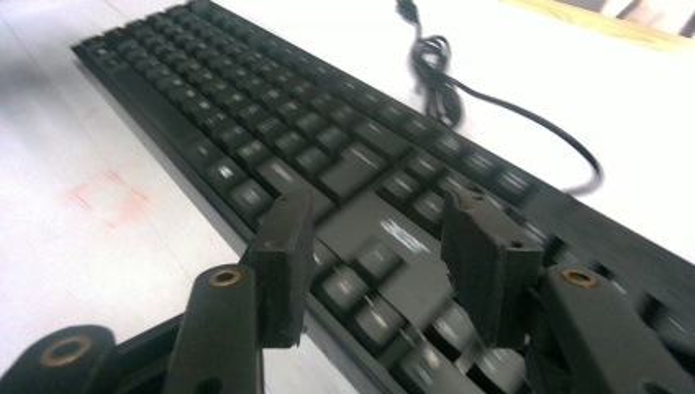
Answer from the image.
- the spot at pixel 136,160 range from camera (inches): 8.8
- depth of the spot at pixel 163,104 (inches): 9.1
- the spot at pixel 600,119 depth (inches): 9.6
